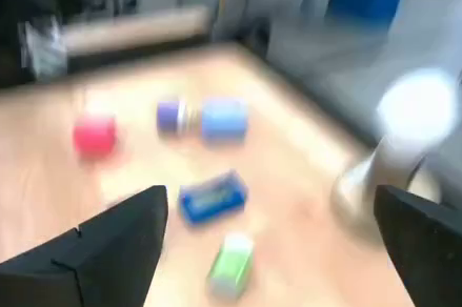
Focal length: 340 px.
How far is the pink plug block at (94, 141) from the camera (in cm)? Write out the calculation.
Actual size ~ 4.9 cm
Opposite edges: (94, 116), (94, 158)
Size in the image = 158 - 116 = 42 px
Distance from the camera = focal length * actual size / size in the image = 340 * 4.9 / 42 = 39.7 cm
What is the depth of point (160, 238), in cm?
9.7
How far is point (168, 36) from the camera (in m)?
0.61
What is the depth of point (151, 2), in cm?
285.3
